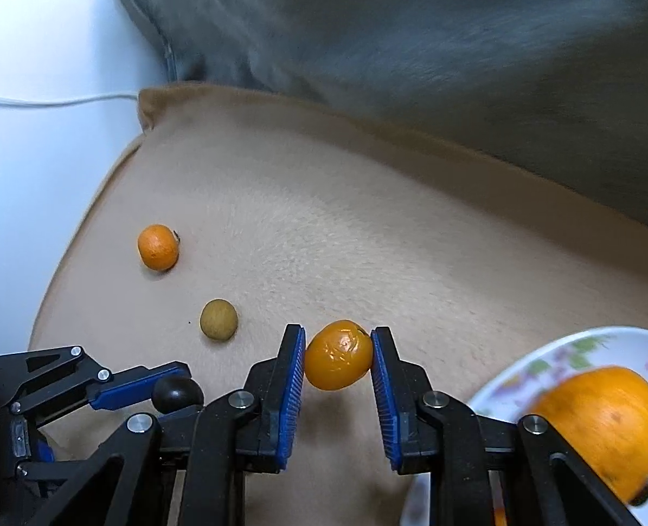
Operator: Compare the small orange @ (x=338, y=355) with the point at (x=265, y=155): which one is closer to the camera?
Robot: The small orange @ (x=338, y=355).
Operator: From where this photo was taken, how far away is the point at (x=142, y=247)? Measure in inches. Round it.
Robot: Approx. 9 in.
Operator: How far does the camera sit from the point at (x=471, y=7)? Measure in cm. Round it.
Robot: Approx. 9 cm.
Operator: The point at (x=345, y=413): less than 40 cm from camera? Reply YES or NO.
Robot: YES.
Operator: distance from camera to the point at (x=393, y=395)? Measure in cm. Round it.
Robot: Approx. 8 cm.
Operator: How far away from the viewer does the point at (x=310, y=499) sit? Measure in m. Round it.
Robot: Approx. 0.16 m.
